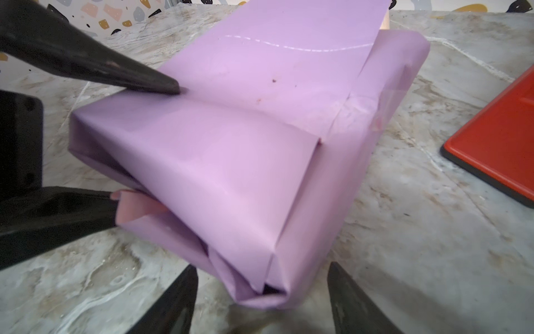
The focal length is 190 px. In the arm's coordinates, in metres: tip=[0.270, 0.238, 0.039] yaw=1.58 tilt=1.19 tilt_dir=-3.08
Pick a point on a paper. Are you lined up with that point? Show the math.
Paper: pixel (243, 157)
Going straight down, the gripper lands at: (266, 284)
Gap right in the image ≈ 0.002 m
Gap up in the image ≈ 0.021 m
Image right, in the arm's axes = (cos(yaw), sin(yaw)) = (cos(1.58), sin(1.58)) = (-0.009, 1.000)
Image up, in the arm's axes = (-sin(yaw), cos(yaw)) = (-1.000, -0.009)
Move = gap right × image right + gap up × image up = 0.002 × (-0.009, 1.000) + 0.021 × (-1.000, -0.009) = (-0.021, 0.002) m
New position = tip + move = (0.270, 0.238) + (-0.021, 0.002) = (0.249, 0.240) m
Length of the move = √((-0.021)² + 0.002²) = 0.021 m
Lined up (within 0.02 m)? 0.021 ≥ 0.02, so no
